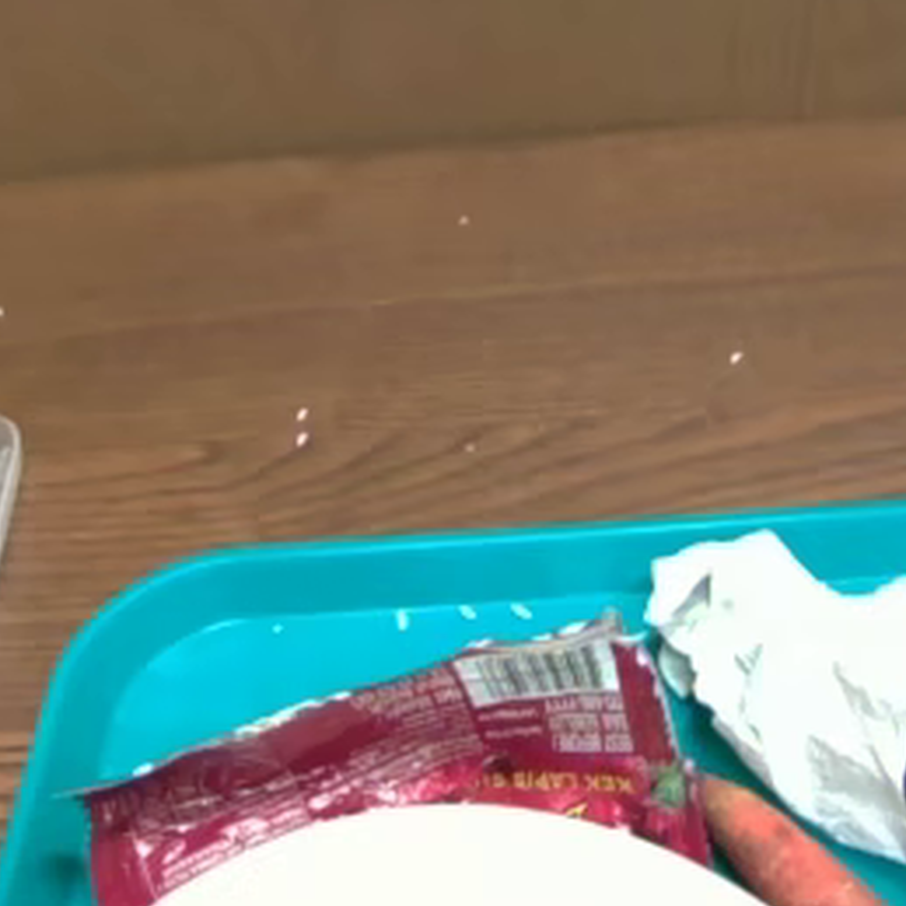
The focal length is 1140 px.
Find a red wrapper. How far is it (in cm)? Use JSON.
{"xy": [529, 729], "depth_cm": 24.9}
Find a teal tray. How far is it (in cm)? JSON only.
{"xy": [257, 627], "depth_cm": 32.4}
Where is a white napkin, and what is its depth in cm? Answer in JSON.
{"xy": [802, 659], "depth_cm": 25.6}
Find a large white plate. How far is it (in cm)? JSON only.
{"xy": [435, 862], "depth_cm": 22.7}
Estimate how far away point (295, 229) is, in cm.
54.4
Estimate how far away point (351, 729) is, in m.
0.255
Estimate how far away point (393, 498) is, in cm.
37.2
